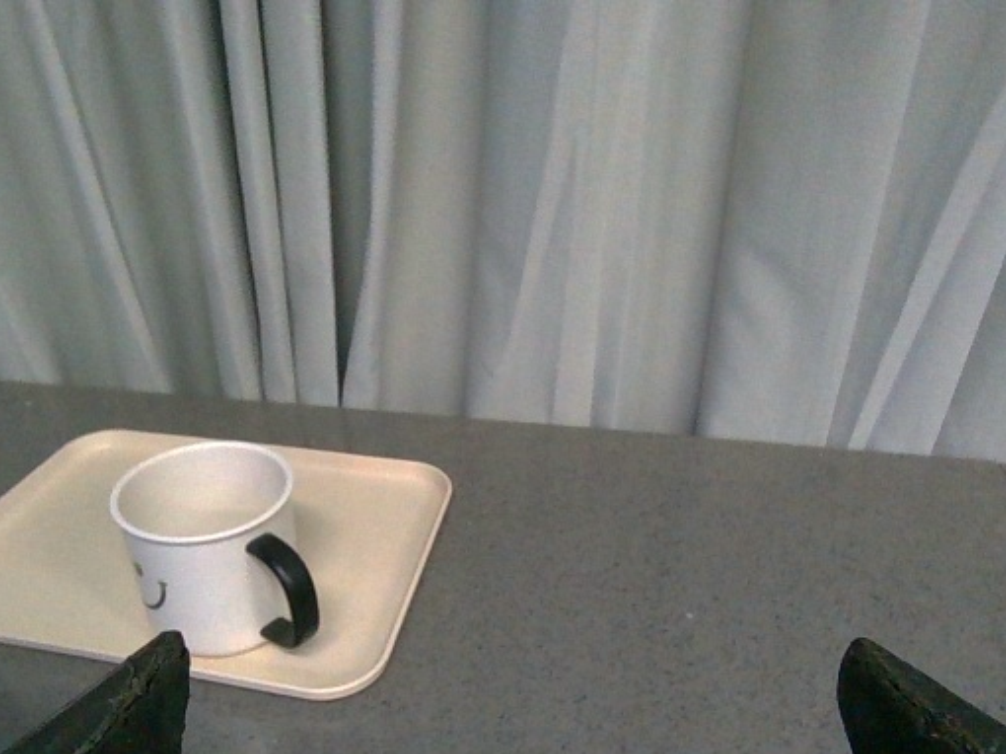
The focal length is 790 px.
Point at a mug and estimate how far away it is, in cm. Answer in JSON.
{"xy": [202, 512], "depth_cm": 46.1}
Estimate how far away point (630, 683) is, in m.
0.41
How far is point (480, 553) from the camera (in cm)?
50.7
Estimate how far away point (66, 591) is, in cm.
47.7
